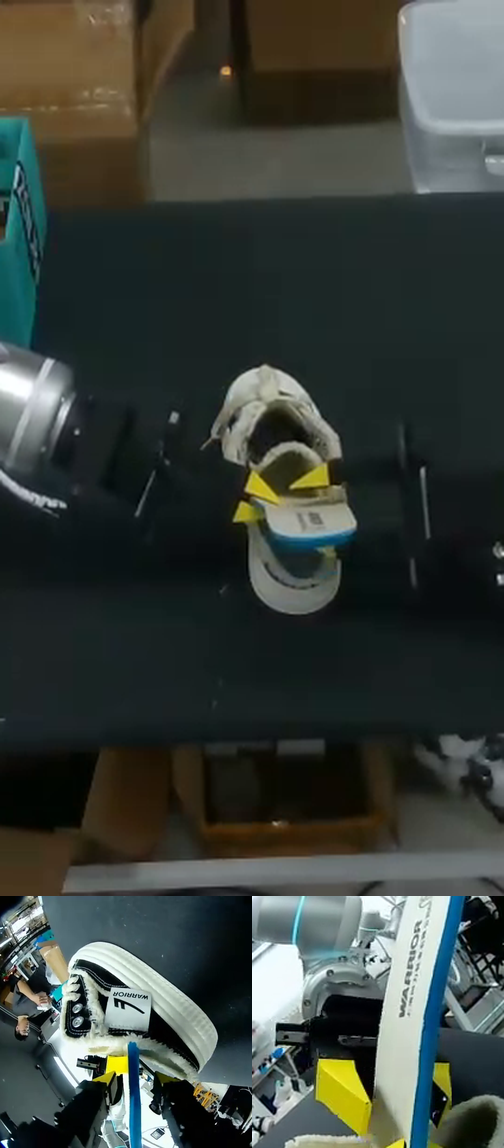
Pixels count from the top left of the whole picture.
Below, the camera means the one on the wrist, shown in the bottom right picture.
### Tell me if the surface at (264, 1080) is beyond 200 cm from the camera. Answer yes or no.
yes

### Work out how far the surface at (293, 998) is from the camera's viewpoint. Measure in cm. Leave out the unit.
447.1

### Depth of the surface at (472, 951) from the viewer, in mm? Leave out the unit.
2368

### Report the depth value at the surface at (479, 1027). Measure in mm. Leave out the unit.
1619

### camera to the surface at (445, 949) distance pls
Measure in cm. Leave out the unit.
9.4

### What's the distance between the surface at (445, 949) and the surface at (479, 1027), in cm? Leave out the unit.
166.5

